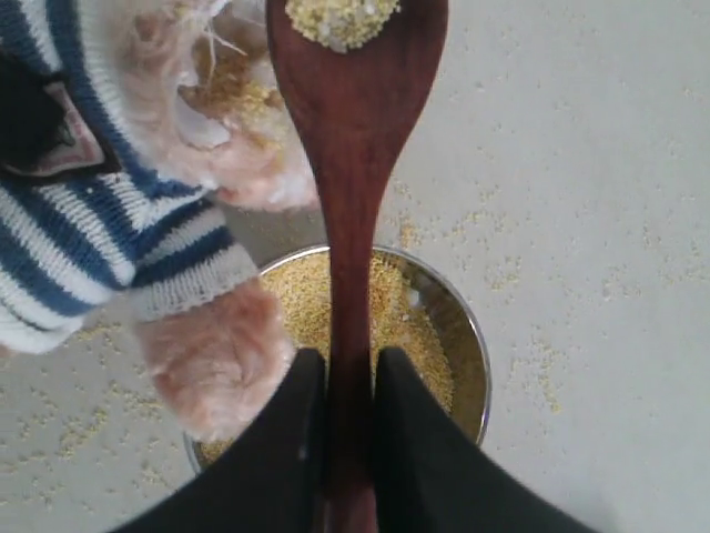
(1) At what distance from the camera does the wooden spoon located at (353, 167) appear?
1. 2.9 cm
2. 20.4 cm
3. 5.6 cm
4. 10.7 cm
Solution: 4. 10.7 cm
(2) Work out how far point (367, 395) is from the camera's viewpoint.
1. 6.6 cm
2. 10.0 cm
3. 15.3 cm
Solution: 2. 10.0 cm
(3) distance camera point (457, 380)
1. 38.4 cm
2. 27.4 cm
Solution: 2. 27.4 cm
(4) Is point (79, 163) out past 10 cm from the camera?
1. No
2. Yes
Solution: 2. Yes
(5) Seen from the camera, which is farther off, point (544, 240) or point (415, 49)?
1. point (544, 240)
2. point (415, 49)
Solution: 1. point (544, 240)
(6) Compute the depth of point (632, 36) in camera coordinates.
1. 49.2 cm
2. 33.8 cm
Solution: 2. 33.8 cm
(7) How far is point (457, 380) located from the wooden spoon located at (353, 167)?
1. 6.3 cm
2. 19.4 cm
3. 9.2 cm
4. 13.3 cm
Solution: 2. 19.4 cm
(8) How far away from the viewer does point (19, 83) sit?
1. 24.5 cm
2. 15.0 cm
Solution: 2. 15.0 cm
